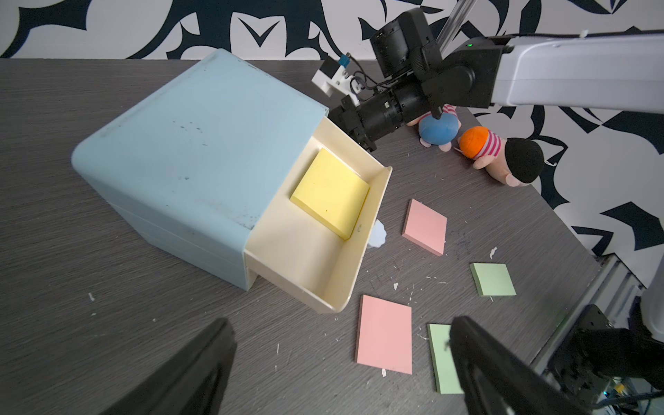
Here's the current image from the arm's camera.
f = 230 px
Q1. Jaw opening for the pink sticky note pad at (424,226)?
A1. About 8.0cm

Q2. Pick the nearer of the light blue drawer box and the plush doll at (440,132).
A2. The light blue drawer box

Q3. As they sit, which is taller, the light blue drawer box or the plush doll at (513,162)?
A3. The light blue drawer box

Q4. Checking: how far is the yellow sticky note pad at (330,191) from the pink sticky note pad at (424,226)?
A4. About 23.9cm

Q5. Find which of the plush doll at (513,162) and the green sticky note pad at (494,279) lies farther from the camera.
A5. The plush doll

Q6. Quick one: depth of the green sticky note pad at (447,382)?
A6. About 31.1cm

